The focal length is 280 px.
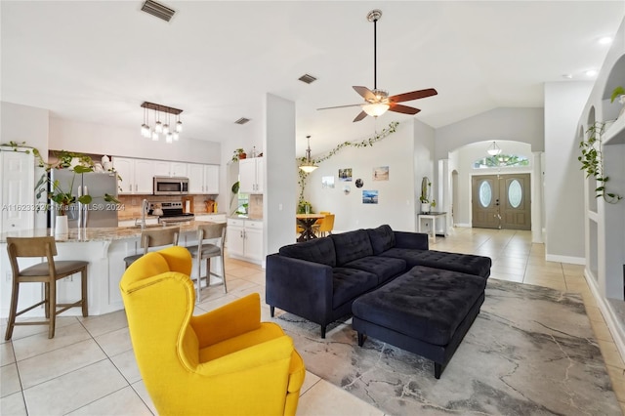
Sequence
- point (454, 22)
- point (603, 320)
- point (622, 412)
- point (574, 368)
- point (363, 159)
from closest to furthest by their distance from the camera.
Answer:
point (622, 412) → point (574, 368) → point (603, 320) → point (454, 22) → point (363, 159)

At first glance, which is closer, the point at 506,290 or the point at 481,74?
the point at 506,290

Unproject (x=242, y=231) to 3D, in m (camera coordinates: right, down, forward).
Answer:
(-1.41, 0.48, 5.71)

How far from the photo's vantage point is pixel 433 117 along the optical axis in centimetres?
784

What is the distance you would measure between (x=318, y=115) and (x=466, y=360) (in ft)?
18.1

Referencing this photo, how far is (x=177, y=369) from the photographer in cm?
124

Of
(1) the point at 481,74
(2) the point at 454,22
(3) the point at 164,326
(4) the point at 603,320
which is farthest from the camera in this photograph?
(1) the point at 481,74

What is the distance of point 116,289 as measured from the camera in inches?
129

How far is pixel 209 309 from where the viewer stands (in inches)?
132

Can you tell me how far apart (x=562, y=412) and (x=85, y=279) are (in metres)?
4.20

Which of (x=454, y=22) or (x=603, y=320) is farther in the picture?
(x=454, y=22)

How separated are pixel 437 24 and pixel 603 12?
1.74 meters

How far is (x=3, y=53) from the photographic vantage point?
330 cm

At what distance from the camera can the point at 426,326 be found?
204 cm

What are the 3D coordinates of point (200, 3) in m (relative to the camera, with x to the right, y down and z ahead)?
(-1.11, -2.03, 2.82)

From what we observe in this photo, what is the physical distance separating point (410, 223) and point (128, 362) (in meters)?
7.19

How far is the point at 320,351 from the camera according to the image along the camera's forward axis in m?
2.45

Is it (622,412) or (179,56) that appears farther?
(179,56)

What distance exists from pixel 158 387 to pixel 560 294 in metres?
4.74

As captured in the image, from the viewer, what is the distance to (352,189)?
9.38m

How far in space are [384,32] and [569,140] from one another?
442 centimetres

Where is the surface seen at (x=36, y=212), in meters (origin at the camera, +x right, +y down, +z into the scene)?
(-4.77, 0.08, 4.90)

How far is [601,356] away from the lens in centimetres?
235
